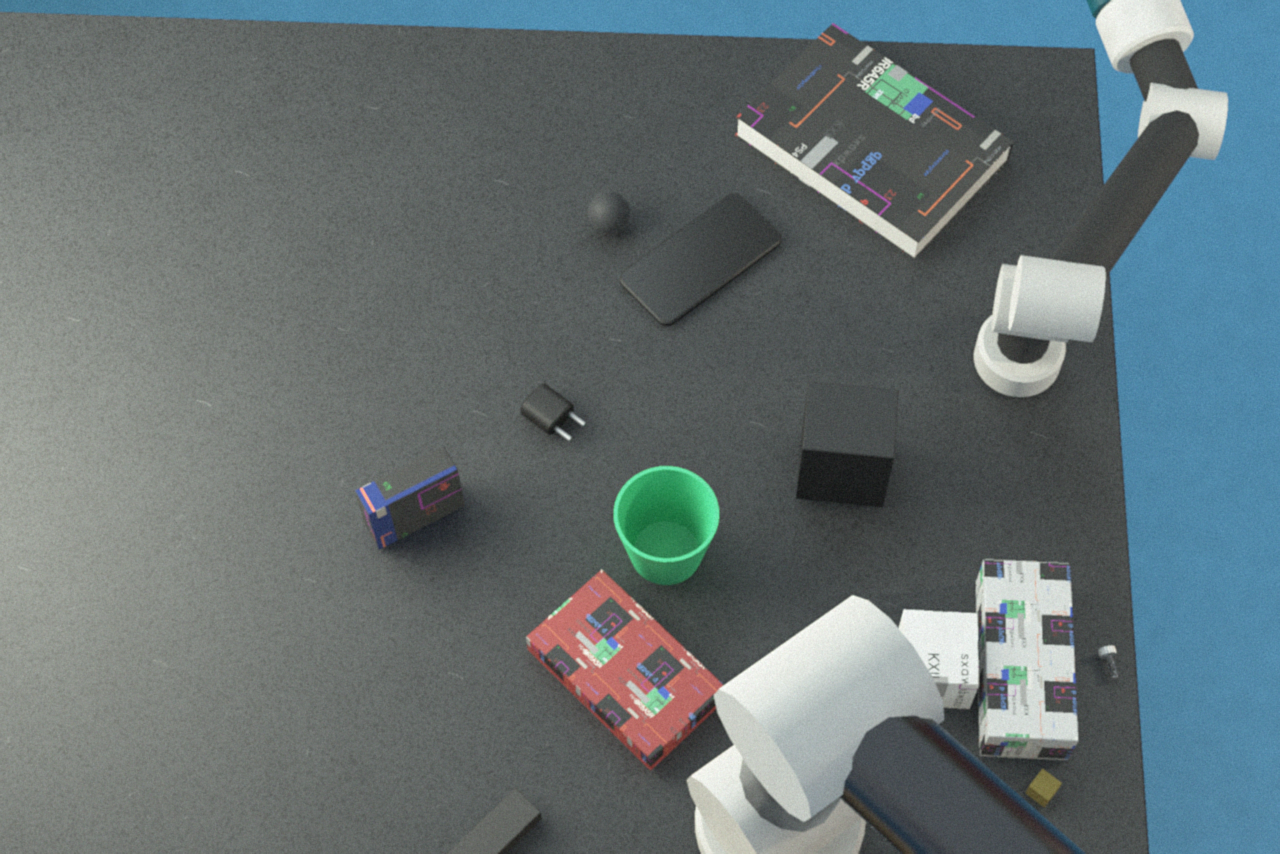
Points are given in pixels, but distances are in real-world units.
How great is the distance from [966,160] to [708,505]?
0.45 m

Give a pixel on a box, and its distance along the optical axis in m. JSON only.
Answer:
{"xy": [625, 669], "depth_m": 1.693}

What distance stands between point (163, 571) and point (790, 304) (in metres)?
0.61

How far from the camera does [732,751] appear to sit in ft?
5.14

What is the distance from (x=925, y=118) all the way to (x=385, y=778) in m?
0.80

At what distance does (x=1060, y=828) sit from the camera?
5.442 feet

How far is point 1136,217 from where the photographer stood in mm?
1661

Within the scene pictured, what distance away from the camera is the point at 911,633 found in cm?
167.7

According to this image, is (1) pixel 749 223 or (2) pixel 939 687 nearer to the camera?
(2) pixel 939 687

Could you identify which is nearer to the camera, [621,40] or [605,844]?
[605,844]

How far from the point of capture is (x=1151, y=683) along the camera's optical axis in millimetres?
2431

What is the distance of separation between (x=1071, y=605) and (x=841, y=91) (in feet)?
1.85

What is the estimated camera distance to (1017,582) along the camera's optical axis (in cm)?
170.5

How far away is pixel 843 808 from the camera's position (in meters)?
1.54

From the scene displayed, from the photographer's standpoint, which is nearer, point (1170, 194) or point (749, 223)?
point (749, 223)

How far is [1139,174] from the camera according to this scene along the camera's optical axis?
1687mm

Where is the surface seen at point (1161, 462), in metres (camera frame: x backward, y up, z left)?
(-2.565, -0.044, -0.652)

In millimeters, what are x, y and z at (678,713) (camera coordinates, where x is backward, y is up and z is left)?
(-1675, -234, -31)
